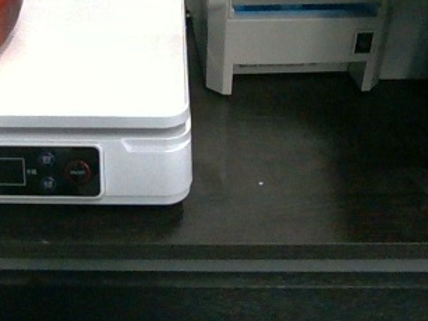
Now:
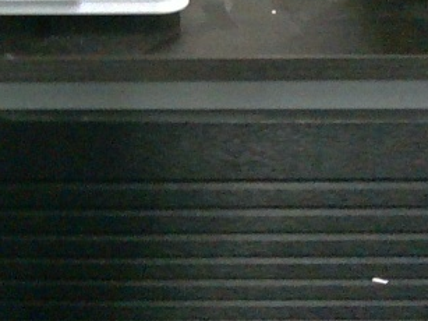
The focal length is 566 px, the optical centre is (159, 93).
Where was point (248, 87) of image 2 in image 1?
[237, 263]
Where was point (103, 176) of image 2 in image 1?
out of view
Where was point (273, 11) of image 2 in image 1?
[261, 182]
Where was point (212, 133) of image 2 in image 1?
[208, 294]
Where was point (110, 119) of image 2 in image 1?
[125, 283]
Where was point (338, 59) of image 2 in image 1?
[310, 244]
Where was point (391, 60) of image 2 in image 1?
[353, 246]
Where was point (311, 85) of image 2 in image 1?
[289, 261]
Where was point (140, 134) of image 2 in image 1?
[149, 295]
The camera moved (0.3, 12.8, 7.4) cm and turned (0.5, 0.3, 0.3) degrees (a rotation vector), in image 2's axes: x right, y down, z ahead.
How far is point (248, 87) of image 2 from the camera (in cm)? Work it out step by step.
Match in image 1: (237, 263)
Lens distortion: small
With the camera's turn undone = (237, 263) rotated by (-0.5, -0.3, -0.3) degrees = (235, 268)
Shift in y = 268 − 87 = 181 px
Pixels from centre = 268 − 93 = 175 px
Depth = (focal length × move down − pixels from centre × move ahead) / shift = (566 × 12.8 − 175 × 7.4) / 181 = (7244.8 − 1295) / 181 = 5949.8 / 181 = 32.9 cm
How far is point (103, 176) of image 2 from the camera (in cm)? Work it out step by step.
Match in image 1: out of view, so can't triangulate
Depth by eye ≈ 35.4 cm
